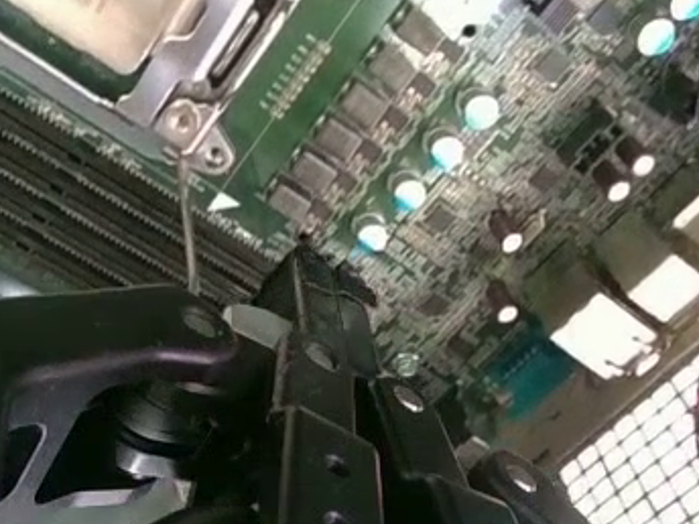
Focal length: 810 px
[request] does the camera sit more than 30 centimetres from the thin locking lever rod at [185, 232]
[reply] no
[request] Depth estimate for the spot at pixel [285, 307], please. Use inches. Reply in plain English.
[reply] From the lens, the spot at pixel [285, 307] is about 5.5 inches away.
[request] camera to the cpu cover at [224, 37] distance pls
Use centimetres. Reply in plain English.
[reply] In camera coordinates, the cpu cover at [224, 37] has a depth of 18.9 centimetres.
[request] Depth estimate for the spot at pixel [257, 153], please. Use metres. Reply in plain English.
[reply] Relative to the camera, the spot at pixel [257, 153] sits at a depth of 0.209 metres.
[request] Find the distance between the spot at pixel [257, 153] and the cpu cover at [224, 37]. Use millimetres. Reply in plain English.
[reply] From the spot at pixel [257, 153] to the cpu cover at [224, 37] it is 31 millimetres.
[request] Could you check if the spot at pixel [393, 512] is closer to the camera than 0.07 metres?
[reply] no
